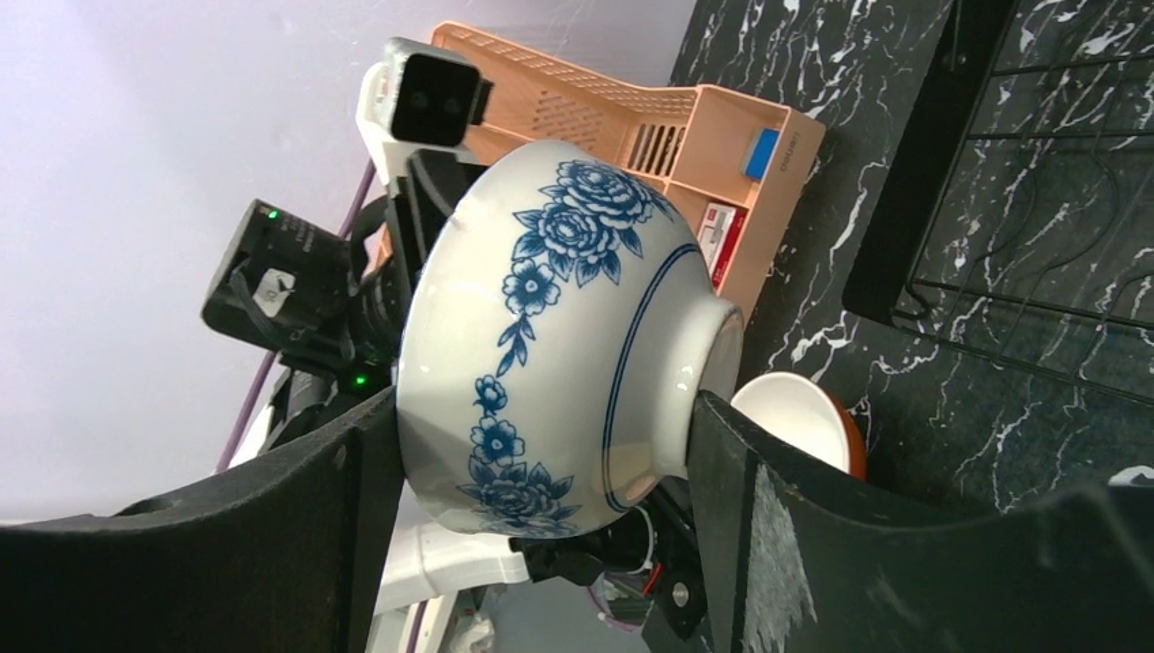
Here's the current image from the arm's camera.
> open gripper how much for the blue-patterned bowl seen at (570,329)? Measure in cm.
6.8 cm
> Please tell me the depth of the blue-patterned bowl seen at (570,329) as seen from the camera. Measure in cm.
12.3 cm
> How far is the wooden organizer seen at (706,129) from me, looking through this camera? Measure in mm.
504 mm
